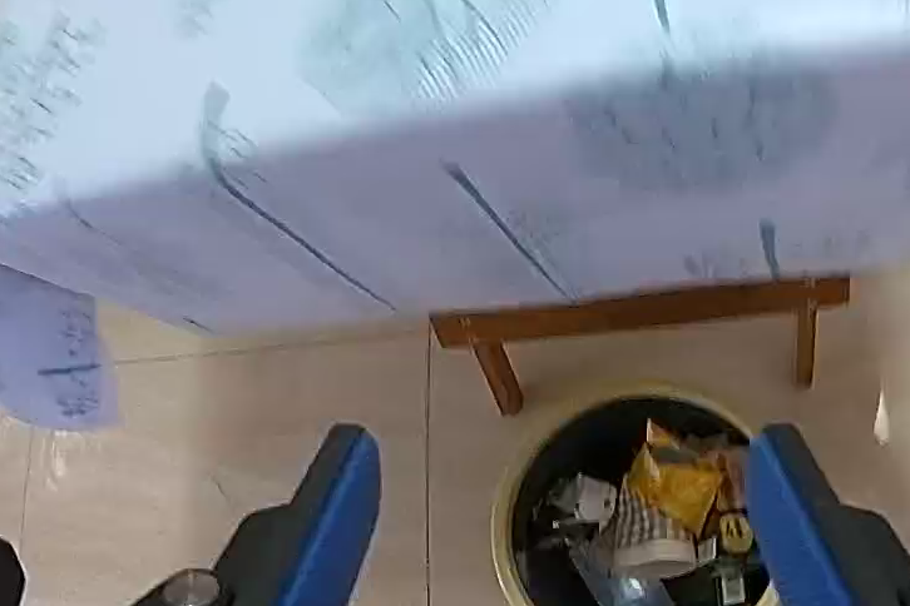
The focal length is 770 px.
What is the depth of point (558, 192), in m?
0.270
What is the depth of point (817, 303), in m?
0.696
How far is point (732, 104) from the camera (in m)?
0.226
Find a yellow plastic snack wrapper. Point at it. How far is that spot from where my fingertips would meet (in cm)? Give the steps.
Where the fingertips would meet: at (568, 451), depth ≈ 12.9 cm
Yellow plastic snack wrapper: at (673, 475), depth ≈ 56.8 cm
Ahead = object depth - fingertip depth = 56.8 - 12.9 = 43.9 cm
Right of the fingertips ≈ 8.5 cm
Down from the fingertips ≈ 14.5 cm
Straight-line distance = √(ahead² + right² + down²) = √(43.9² + 8.5² + 14.5²) = 47.0 cm
